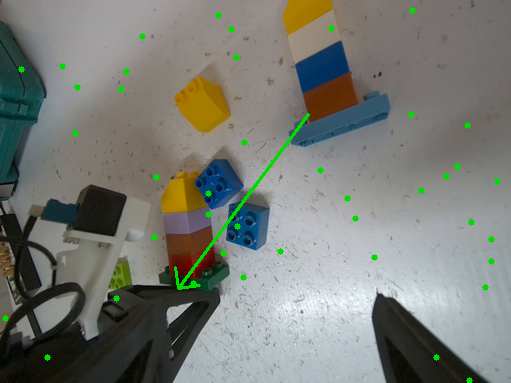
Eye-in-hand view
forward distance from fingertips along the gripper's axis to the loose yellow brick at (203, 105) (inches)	5.7
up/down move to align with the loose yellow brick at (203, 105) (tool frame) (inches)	up: 2.3
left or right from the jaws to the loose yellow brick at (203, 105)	left
